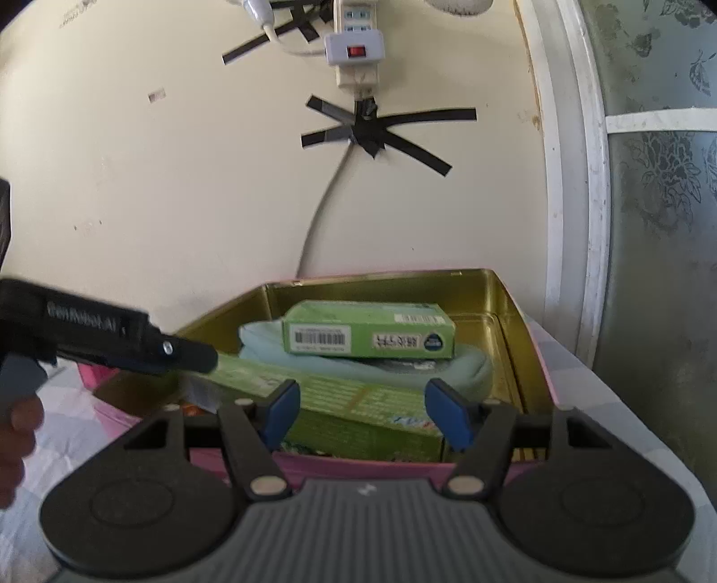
far object pixel (116, 271) vs the pouch at (466, 368): pixel (116, 271)
the box at (368, 330) camera depth: 22.1 centimetres
farther from lens, pixel (238, 70) or pixel (507, 353): pixel (238, 70)
distant one of pixel (534, 307), pixel (235, 323): pixel (534, 307)
distant one of pixel (423, 268), pixel (451, 529): pixel (423, 268)
